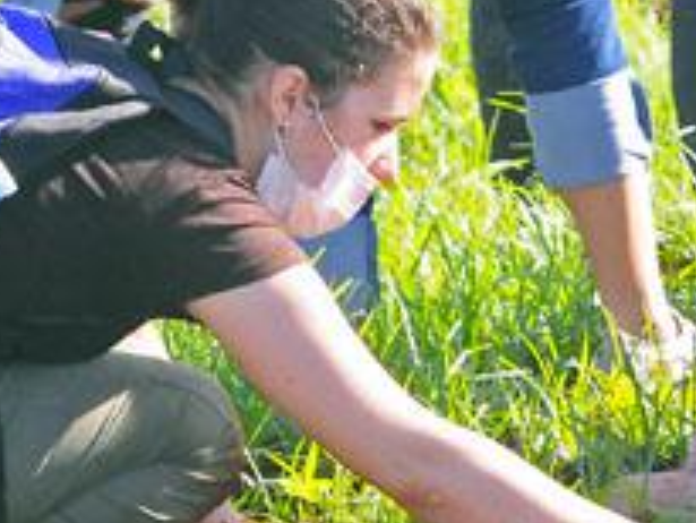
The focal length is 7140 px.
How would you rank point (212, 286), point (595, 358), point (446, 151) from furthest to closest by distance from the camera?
1. point (446, 151)
2. point (595, 358)
3. point (212, 286)

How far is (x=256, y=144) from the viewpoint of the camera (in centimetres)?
919

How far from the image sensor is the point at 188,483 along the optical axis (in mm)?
9576

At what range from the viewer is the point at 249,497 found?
10778 mm

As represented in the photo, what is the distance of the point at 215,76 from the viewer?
917 cm

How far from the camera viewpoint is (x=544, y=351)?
37.8ft

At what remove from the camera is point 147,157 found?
8769 mm

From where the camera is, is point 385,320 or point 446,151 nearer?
point 385,320

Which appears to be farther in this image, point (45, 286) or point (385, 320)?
point (385, 320)

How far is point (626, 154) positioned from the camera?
11.0 m

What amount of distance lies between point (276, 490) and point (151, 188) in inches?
83.5

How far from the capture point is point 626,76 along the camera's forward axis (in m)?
11.0

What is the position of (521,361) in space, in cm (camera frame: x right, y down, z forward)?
(28, 16, 1156)

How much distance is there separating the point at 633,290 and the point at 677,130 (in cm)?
141

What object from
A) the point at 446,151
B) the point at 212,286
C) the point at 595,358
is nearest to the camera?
the point at 212,286

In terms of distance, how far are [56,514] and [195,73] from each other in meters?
0.69

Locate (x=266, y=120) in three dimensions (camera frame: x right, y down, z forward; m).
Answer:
(-0.10, -0.18, 9.14)

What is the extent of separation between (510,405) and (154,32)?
174cm

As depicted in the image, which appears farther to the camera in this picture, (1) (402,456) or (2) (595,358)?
(2) (595,358)

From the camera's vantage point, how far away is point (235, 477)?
9.68 metres

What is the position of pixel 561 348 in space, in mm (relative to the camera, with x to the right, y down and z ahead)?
(346, 140, 11568)

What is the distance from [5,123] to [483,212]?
4.19m

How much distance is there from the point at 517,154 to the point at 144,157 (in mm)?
4901
